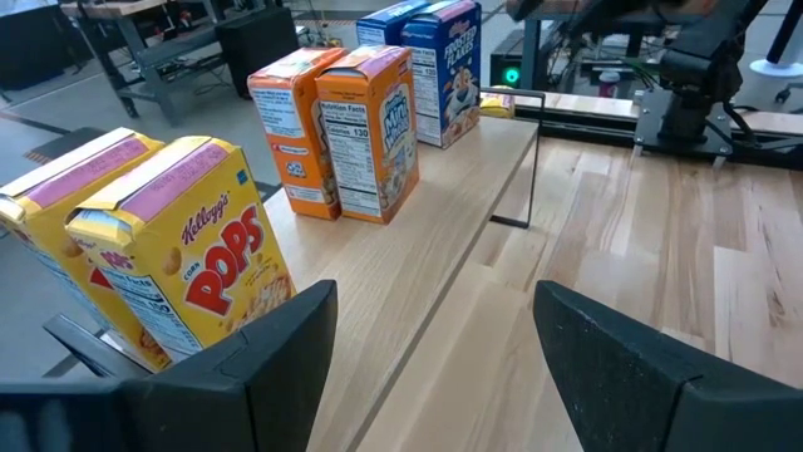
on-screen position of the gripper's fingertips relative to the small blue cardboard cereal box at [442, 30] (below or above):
below
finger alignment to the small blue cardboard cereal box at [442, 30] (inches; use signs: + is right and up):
(+0.8, +3.8)
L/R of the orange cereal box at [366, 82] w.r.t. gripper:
left
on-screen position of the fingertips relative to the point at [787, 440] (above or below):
above
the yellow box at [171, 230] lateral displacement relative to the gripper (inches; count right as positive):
-4.4
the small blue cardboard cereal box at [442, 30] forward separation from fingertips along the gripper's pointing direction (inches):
11.0
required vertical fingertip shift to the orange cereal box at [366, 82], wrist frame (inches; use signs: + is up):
+2.2
